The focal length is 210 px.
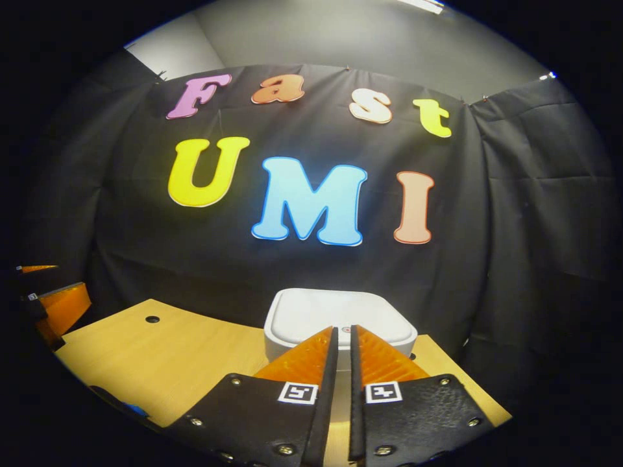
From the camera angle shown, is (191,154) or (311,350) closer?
(311,350)

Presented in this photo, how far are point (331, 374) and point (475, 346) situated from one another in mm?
964

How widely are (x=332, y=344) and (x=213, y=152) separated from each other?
29.85 inches

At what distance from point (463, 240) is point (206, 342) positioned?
1005 mm

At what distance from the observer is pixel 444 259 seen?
2.210ft

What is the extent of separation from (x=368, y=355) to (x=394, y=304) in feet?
2.173

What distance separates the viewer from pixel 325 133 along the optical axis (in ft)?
2.125

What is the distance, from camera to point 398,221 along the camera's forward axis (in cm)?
66.6

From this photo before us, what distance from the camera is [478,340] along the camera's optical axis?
0.552 meters

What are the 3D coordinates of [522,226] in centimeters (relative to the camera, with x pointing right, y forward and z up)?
(80.2, 48.2, 4.2)

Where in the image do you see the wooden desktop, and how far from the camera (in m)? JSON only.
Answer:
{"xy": [196, 350], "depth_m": 0.421}

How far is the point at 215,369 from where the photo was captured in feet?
1.203

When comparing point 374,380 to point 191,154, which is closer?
point 374,380

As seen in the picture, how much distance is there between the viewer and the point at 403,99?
2.160ft

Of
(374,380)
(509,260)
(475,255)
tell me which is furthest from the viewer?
(475,255)

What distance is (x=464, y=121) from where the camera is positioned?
668 millimetres

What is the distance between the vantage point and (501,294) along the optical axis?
52.2 cm

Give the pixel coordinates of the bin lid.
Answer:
(339,316)

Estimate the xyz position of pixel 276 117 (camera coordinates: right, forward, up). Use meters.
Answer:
(-0.149, 0.640, 0.477)
